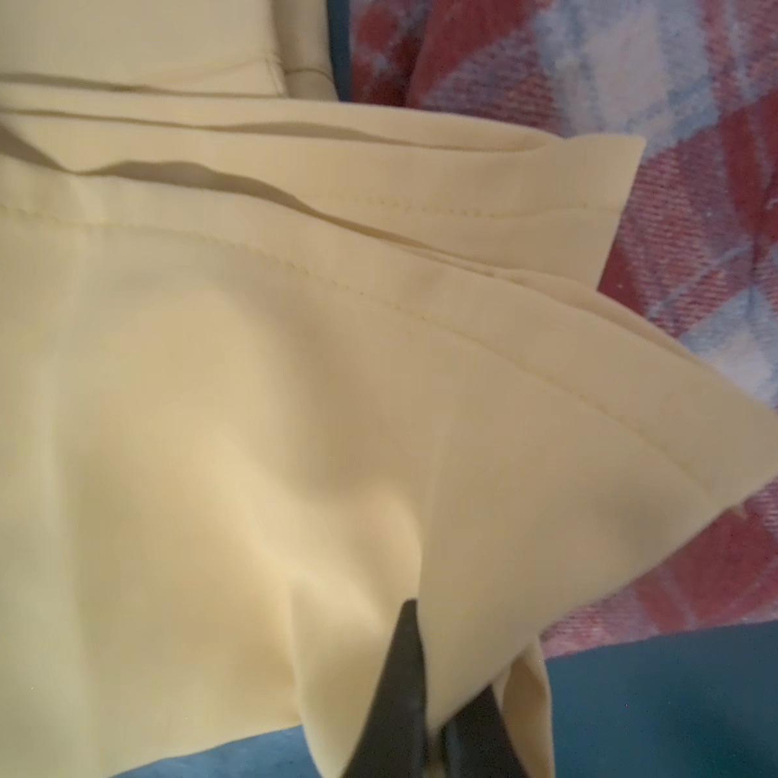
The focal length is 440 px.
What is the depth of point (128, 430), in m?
0.101
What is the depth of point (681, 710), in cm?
20.2
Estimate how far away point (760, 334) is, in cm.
13.7
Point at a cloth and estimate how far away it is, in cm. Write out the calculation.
Pixel: (197, 395)
Endpoints: (296, 100), (296, 724)
Size in the image = 724 - 100 = 624 px
True size ≈ 15.5 cm
Depth = focal length * true size / size in the image = 440 * 15.5 / 624 = 10.9 cm
